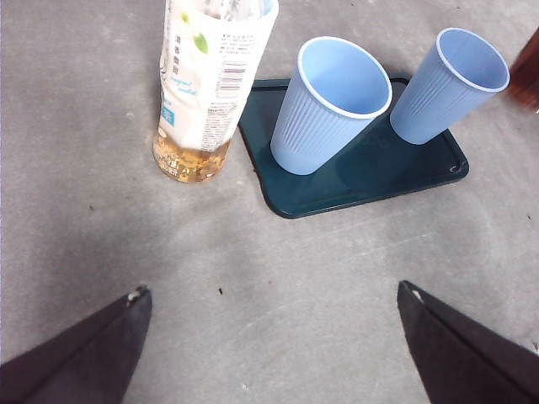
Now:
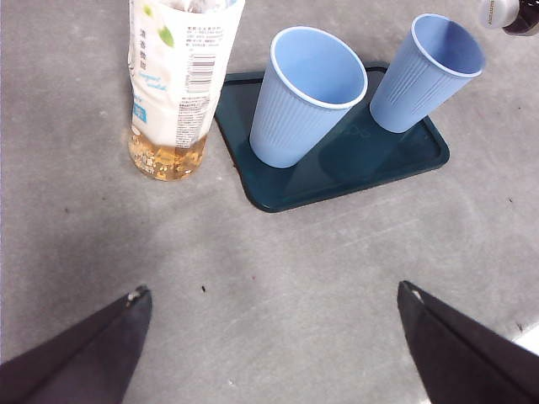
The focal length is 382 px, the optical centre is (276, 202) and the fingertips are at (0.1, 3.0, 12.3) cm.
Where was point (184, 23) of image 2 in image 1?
[218, 31]
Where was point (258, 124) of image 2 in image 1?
[279, 131]
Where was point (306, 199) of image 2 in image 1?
[325, 207]
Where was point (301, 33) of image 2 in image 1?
[329, 43]
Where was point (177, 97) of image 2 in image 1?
[206, 102]
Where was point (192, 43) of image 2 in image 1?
[225, 50]
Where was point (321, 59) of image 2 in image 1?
[346, 69]
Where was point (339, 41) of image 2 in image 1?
[365, 52]
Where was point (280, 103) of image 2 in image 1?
[304, 110]
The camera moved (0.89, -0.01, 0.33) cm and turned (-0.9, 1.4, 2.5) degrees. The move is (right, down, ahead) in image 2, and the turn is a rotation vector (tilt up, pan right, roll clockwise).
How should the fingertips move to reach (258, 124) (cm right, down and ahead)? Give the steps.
Match in image 1: (279, 131)
Lens distortion: small
Without the rotation = (279, 131) rotated by (0.9, -1.4, -2.5) degrees = (266, 125)
Shift in x = 266 − 258 = 8 px, too small to triangulate
Depth ≈ 35.6 cm
Right of the camera = (x − centre x) × depth ÷ focal length = (258 − 276) × 35.6 ÷ 382 = -1.7 cm
Down from the camera = (y − centre y) × depth ÷ focal length = (124 − 202) × 35.6 ÷ 382 = -7.3 cm
From the fingertips = (right, down, depth) − fingertips = (-1.7, -7.3, 35.6) − (0.1, 3.0, 12.3) = (-1.8, -10.3, 23.3) cm
If I closed now, would that point be between the fingertips? no
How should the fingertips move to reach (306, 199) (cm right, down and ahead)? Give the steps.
Match in image 1: (325, 207)
Lens distortion: small, but there's too little parallax to triangulate reliably
Depth ≈ 38.5 cm
Right of the camera = (x − centre x) × depth ÷ focal length = (306 − 276) × 38.5 ÷ 382 = 3.0 cm
Down from the camera = (y − centre y) × depth ÷ focal length = (199 − 202) × 38.5 ÷ 382 = -0.3 cm
From the fingertips = (right, down, depth) − fingertips = (3.0, -0.3, 38.5) − (0.1, 3.0, 12.3) = (2.9, -3.3, 26.2) cm
If I closed now, would that point be between the fingertips? no
